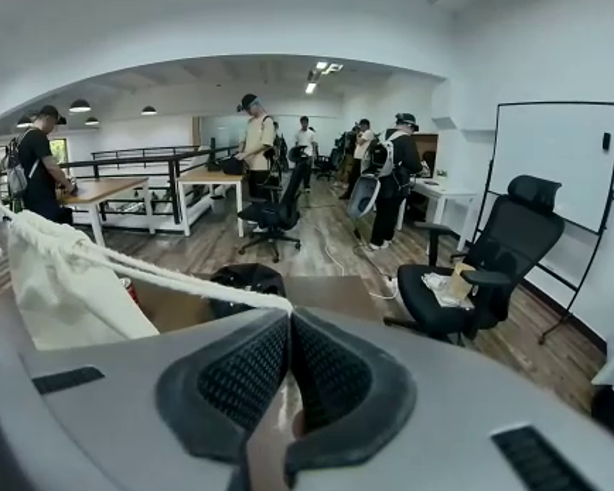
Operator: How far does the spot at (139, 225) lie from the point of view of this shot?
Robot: 2387 millimeters from the camera.
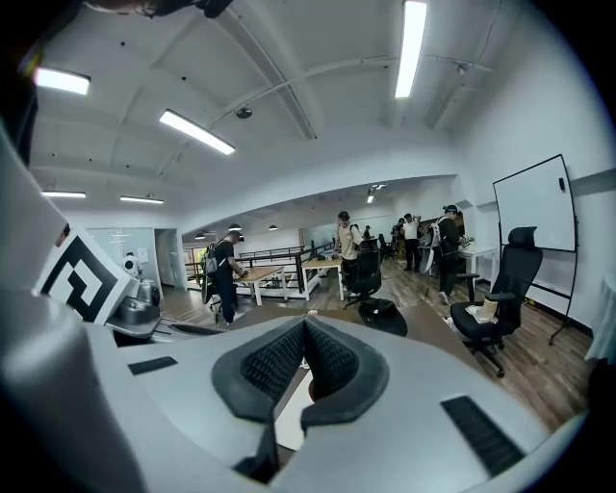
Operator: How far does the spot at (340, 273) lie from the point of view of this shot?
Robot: 2576 millimeters from the camera.
